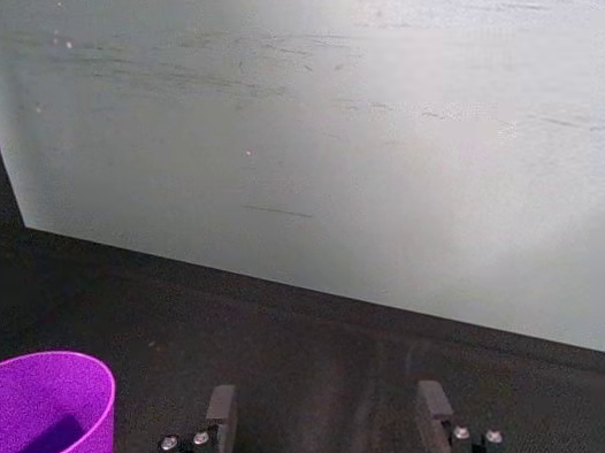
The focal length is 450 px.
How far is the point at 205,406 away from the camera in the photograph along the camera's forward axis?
0.283 meters

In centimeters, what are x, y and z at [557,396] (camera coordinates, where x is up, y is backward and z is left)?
(-11.6, -30.9, -17.4)

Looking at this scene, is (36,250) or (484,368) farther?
(36,250)

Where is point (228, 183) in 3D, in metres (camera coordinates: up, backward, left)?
(0.071, -0.743, 0.122)

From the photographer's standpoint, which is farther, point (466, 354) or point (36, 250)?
point (36, 250)

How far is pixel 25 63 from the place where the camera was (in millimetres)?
773

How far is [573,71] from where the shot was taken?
55.4cm

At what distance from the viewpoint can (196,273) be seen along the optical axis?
42.8 centimetres

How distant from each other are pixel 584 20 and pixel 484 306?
1.330 ft

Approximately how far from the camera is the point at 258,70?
26.07 inches

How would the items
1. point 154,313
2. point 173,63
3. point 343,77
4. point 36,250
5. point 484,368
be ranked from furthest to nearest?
point 173,63
point 343,77
point 36,250
point 154,313
point 484,368

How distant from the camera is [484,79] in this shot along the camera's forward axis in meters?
0.585

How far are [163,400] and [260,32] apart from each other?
0.526 m

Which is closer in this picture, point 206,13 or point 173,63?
point 206,13

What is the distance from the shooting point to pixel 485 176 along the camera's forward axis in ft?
2.062

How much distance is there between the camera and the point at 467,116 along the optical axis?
60.7cm

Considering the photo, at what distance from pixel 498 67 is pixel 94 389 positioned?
57.7cm

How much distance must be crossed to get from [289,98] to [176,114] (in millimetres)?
192

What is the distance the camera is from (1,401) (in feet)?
0.622

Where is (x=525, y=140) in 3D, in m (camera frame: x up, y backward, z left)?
(0.113, -0.598, -0.292)

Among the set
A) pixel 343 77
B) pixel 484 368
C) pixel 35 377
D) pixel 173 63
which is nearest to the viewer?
pixel 35 377

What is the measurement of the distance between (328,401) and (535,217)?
18.60 inches

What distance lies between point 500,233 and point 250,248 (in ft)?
1.300
